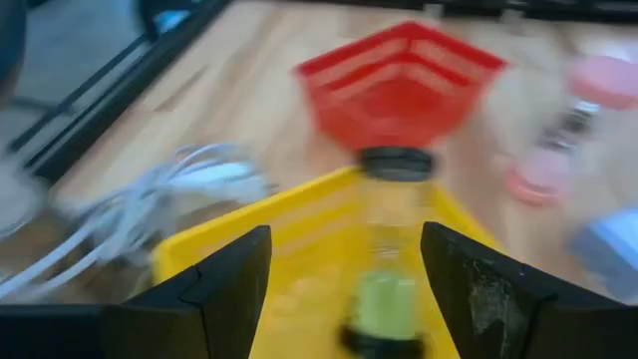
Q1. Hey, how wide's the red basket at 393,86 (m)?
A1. around 0.162 m

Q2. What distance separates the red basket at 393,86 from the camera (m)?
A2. around 0.346 m

